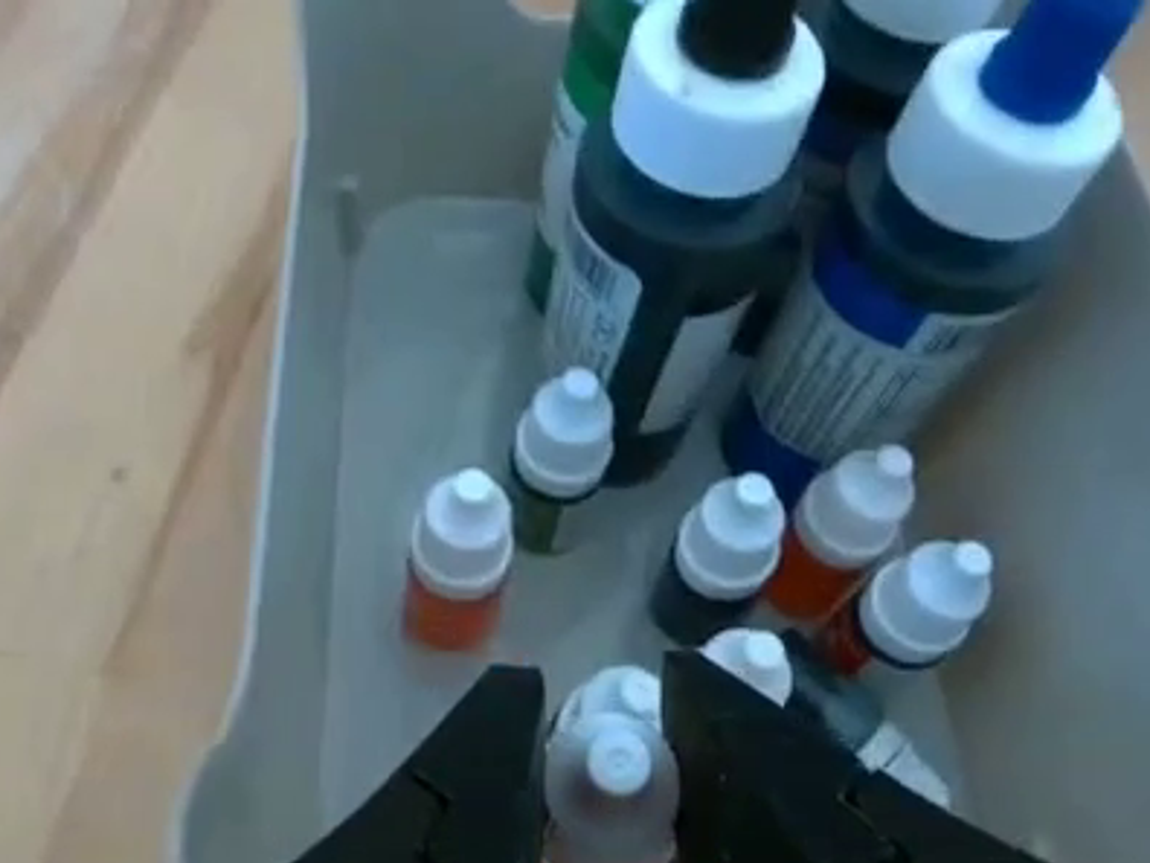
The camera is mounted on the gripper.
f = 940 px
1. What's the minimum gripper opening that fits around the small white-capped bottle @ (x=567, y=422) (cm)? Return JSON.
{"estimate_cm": 1.6}
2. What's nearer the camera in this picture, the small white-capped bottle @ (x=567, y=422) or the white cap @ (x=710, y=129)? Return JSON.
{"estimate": "white cap"}
